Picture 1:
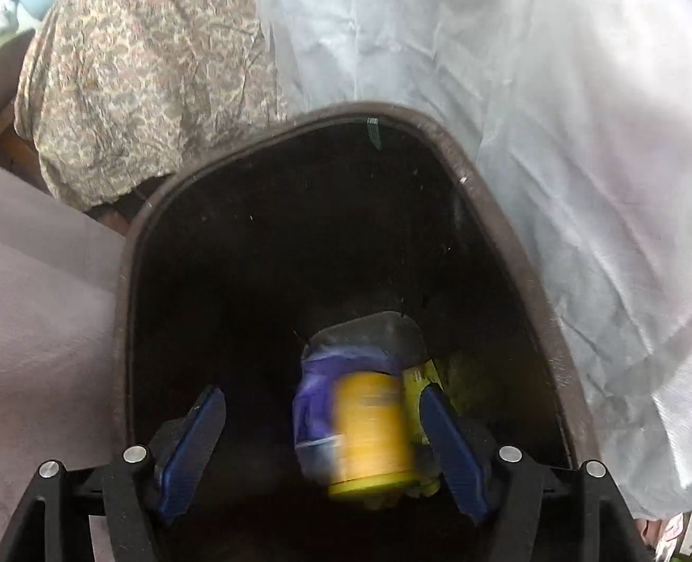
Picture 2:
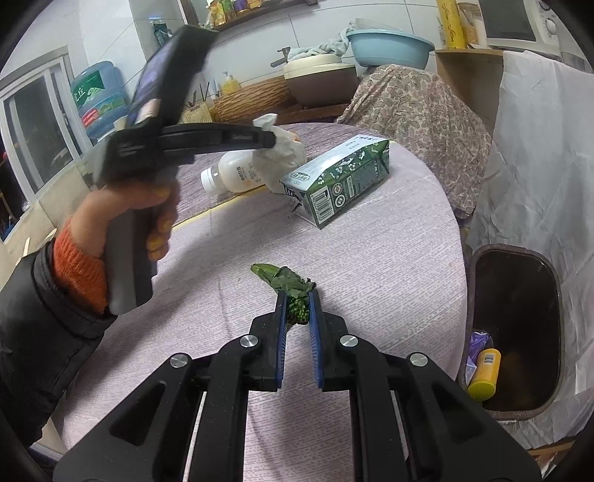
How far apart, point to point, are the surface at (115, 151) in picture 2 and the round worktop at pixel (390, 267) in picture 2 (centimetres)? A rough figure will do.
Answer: 19 centimetres
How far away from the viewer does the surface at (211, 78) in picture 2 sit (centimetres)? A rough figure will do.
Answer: 101 centimetres
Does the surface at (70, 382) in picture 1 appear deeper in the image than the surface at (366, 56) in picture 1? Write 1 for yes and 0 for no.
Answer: 0
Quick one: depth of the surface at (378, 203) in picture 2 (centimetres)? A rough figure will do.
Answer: 22 centimetres
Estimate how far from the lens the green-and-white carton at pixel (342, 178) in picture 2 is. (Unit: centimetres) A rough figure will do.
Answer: 20 centimetres
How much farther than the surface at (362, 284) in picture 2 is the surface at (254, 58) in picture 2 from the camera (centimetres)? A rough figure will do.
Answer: 75 centimetres
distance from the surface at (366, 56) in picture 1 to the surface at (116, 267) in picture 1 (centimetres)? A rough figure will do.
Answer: 29 centimetres
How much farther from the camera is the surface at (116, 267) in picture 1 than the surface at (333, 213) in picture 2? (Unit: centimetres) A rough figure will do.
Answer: 4 centimetres
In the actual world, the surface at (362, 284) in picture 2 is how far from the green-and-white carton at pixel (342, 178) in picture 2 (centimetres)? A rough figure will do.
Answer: 10 centimetres
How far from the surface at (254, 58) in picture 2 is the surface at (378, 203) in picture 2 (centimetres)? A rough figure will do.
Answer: 119 centimetres
